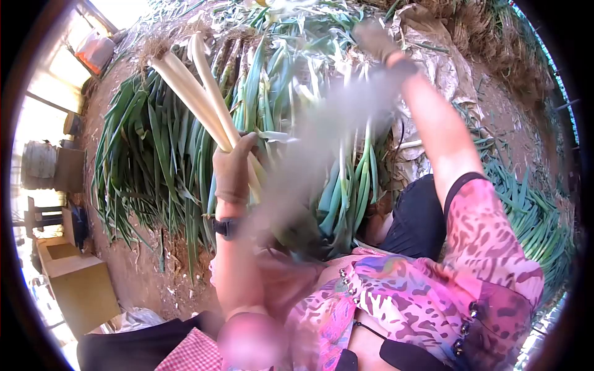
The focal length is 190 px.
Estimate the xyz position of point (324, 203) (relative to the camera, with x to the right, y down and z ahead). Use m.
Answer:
(0.070, 0.049, 0.566)

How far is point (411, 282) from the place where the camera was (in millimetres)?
193

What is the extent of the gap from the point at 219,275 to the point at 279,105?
524 mm

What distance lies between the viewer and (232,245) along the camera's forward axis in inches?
11.04

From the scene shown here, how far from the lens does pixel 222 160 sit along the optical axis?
0.288 metres

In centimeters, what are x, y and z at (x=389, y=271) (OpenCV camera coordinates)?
(13.4, 12.8, 24.7)

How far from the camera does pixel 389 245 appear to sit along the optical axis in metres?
0.496

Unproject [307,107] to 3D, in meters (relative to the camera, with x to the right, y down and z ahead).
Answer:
(0.021, -0.263, 0.595)

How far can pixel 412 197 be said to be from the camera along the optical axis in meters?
0.459

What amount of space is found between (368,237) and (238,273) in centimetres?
67.6

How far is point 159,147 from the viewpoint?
1.484 feet

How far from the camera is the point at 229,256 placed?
0.277 m

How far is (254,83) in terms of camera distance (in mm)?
333

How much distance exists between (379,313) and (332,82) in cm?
68.9

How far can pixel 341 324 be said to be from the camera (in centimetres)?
19.0
